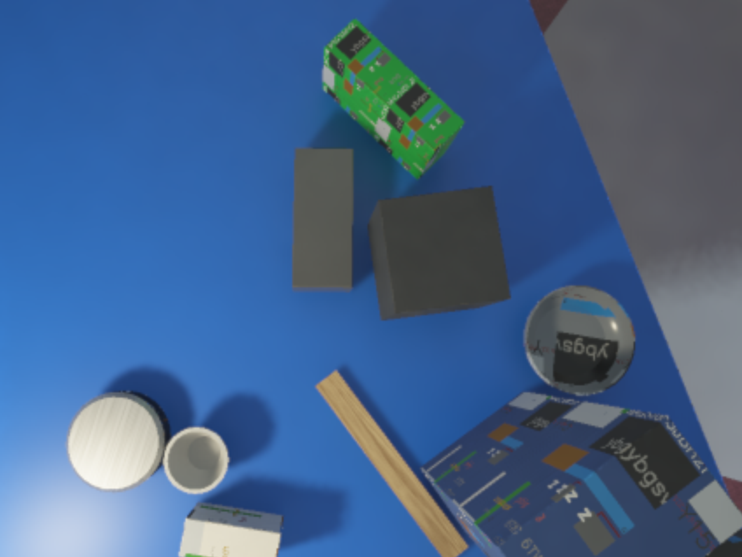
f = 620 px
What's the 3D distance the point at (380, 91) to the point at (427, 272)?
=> 15.8 centimetres
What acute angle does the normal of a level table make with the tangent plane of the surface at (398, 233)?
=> 90 deg
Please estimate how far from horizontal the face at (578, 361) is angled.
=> 0 deg
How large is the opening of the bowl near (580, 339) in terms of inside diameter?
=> 9.4 centimetres
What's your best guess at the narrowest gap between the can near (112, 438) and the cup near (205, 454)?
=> 0.5 centimetres
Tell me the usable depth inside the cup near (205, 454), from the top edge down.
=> 4.0 centimetres
